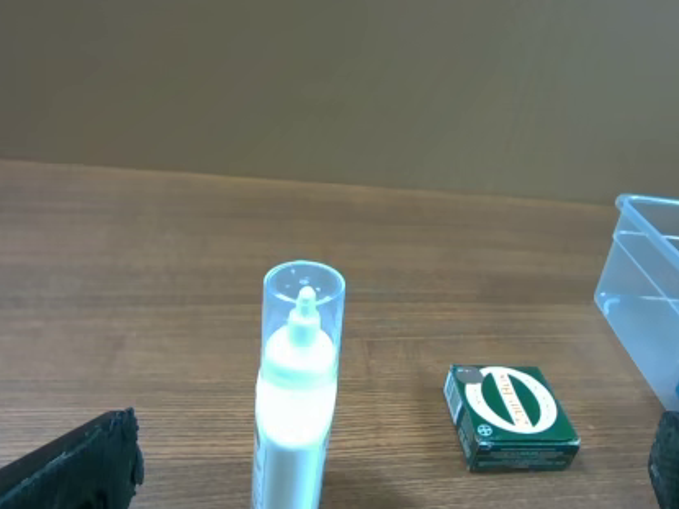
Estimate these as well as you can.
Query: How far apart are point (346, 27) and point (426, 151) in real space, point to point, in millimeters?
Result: 164
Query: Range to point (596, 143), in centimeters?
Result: 62.3
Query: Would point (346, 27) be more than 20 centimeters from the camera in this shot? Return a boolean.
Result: True
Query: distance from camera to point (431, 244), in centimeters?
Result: 52.3
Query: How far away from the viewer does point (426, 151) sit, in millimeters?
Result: 615
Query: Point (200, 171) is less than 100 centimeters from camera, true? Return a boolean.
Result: True
